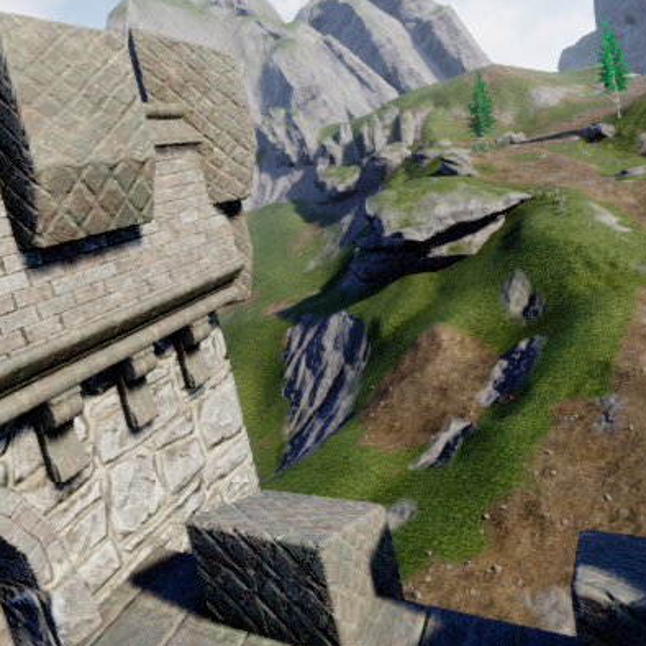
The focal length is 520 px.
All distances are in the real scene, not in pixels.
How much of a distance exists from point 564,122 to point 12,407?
77082 mm

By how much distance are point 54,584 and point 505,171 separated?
57333mm

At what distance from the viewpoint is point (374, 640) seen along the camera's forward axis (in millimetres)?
4542

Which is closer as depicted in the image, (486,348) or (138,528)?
(138,528)

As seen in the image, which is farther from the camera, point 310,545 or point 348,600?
point 348,600

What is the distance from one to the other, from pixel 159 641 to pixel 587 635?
345 cm

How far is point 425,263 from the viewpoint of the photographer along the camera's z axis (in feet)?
151

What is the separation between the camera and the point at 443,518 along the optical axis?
24.0 m

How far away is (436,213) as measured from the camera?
43.9 metres

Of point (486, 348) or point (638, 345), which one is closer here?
point (638, 345)

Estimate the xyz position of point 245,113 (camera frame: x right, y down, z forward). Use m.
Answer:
(-1.00, -2.68, 6.37)

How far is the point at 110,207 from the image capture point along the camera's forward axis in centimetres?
460

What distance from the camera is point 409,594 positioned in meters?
20.6

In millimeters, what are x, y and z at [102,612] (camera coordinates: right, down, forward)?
(-2160, 2770, 5346)

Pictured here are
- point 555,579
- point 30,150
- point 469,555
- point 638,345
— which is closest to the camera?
point 30,150

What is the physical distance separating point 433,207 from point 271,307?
951 inches

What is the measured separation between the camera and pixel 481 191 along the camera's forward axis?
46560 mm

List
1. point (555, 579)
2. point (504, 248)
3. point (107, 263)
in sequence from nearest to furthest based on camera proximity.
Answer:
point (107, 263) → point (555, 579) → point (504, 248)

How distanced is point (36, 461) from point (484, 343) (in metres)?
33.6

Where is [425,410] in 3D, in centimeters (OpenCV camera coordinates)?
(599, 499, 3266)

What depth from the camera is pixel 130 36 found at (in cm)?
576

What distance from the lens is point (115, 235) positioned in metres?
5.09

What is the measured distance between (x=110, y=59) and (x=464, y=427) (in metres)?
27.9
